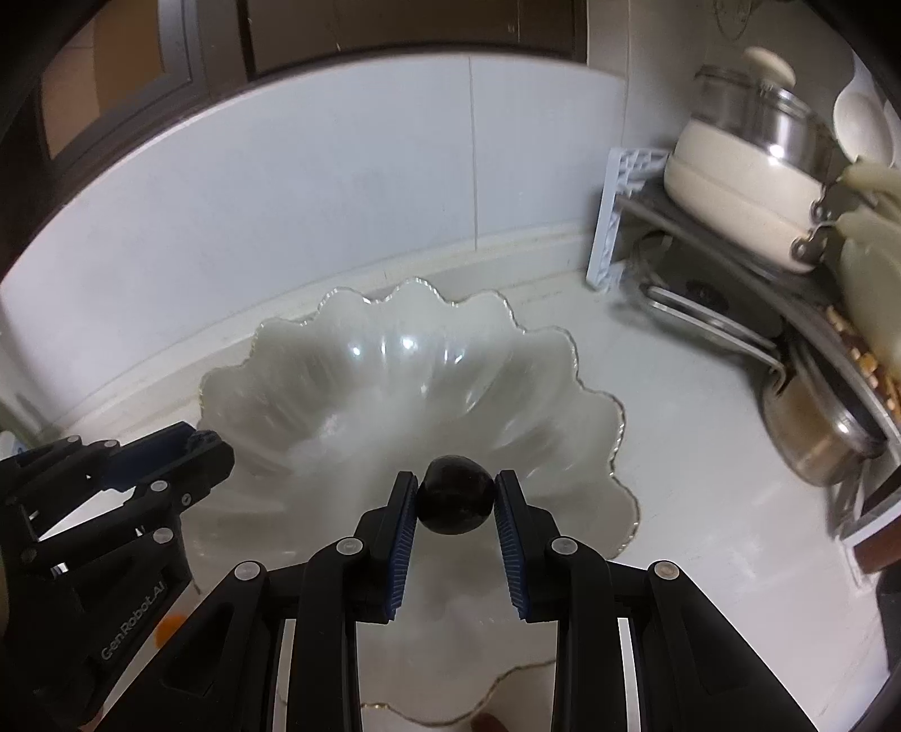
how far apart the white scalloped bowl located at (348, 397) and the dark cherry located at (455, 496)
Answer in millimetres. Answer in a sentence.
The vector from the white scalloped bowl located at (348, 397) to the dark cherry located at (455, 496) has a length of 177 mm.
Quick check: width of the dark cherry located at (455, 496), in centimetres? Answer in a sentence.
For the dark cherry located at (455, 496), the width is 2.6 cm.
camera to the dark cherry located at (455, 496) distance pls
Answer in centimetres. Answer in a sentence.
The z-distance from the camera to the dark cherry located at (455, 496) is 11.1 cm.
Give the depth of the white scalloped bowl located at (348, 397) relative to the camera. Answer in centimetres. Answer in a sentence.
Looking through the camera, the white scalloped bowl located at (348, 397) is about 26.4 cm away.
